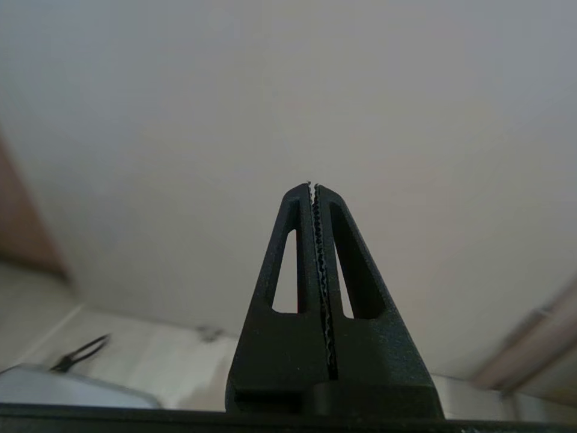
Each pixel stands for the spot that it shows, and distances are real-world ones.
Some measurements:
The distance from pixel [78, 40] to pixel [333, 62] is twelve inches.
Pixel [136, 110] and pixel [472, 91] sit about sixteen inches from each other.
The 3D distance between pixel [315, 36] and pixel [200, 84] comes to six inches.
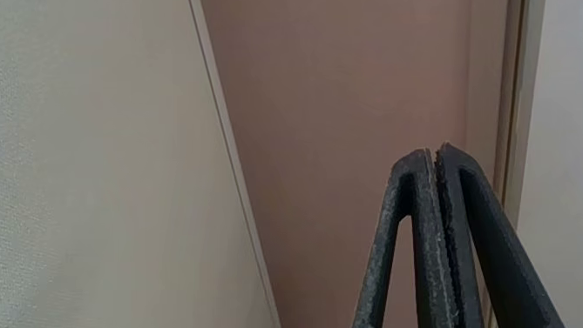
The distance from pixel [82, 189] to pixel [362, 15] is fourteen inches.
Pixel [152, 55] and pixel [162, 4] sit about two inches from each other.
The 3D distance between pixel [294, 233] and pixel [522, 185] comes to twelve inches.
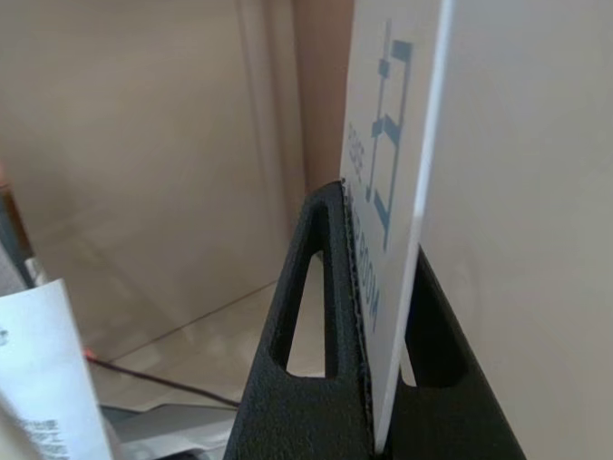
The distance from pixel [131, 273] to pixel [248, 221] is nine inches.
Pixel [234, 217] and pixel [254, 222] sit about two inches from each other.
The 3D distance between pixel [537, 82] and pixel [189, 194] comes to twenty-four inches.
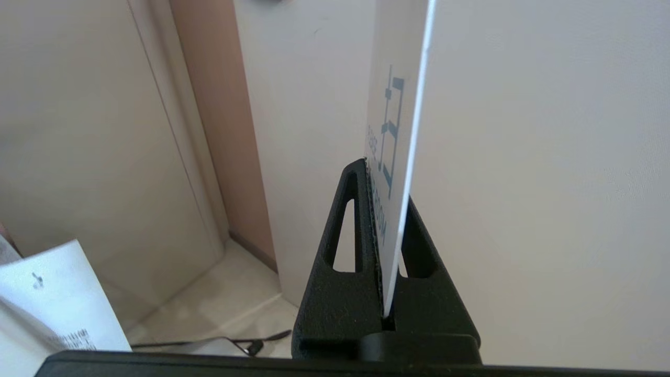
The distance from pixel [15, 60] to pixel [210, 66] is thirteen inches.
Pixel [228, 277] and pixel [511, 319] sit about thirty-two inches from each other.
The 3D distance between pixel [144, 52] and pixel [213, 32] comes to six inches.
